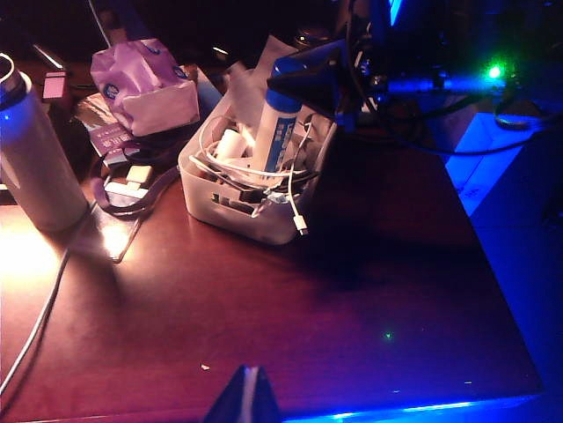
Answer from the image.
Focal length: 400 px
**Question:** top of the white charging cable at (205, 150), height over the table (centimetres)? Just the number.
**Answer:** 8.8

